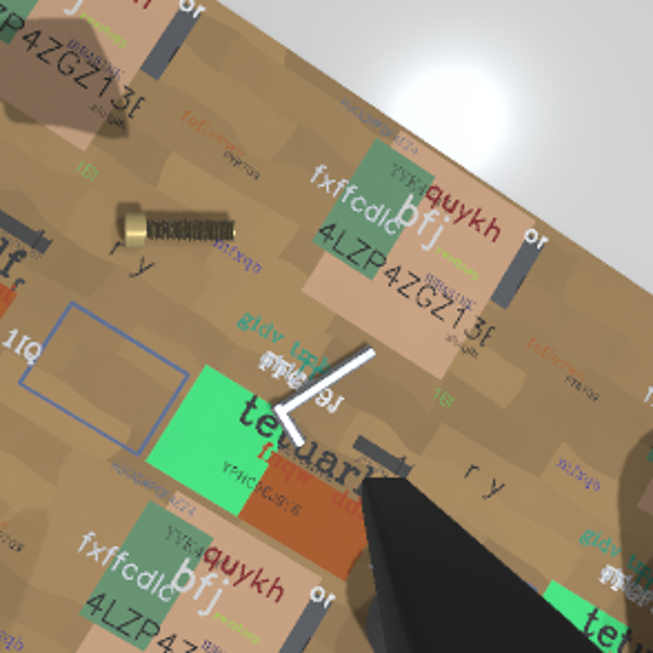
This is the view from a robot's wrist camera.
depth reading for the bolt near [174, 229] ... 12.0 inches
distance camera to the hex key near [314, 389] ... 12.7 inches
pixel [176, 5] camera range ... 12.2 inches
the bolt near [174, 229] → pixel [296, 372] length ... 2.7 inches
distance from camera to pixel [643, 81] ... 13.8 inches
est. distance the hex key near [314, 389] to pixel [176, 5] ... 5.7 inches
